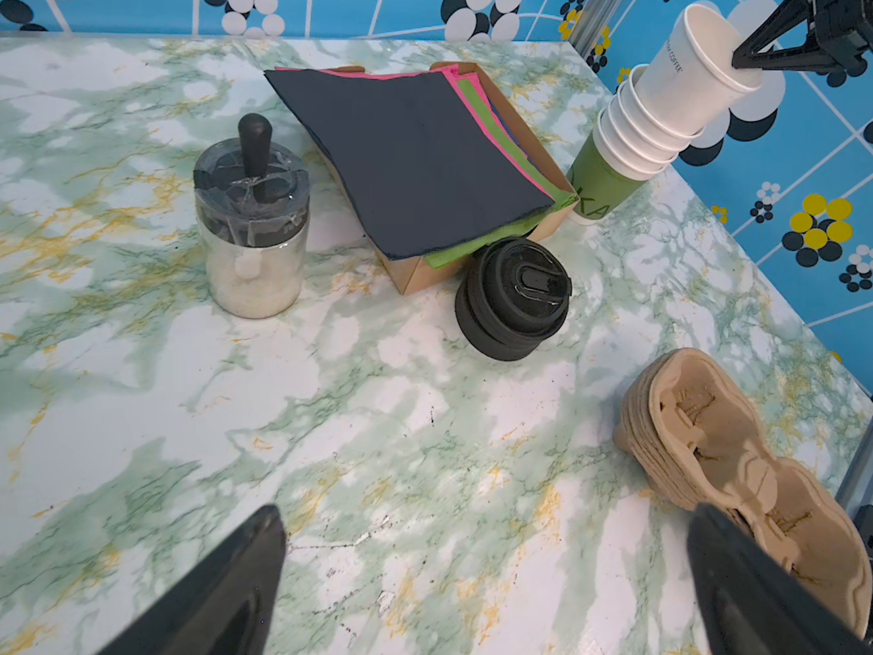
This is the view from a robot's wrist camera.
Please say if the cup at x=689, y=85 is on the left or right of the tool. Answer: Right, no doubt.
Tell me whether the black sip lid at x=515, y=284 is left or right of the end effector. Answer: Hmm, right.
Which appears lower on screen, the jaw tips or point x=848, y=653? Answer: In the photo, point x=848, y=653 appears lower than the jaw tips.
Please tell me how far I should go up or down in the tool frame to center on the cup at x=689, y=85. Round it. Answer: It's 5 cm up in the gripper's frame.
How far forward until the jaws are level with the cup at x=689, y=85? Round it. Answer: Still 35 cm.
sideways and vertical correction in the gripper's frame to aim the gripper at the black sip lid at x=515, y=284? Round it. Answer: Go 3 cm right and 8 cm down.
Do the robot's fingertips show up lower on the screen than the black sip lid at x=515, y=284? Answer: Yes.
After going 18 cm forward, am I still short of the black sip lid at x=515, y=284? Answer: yes
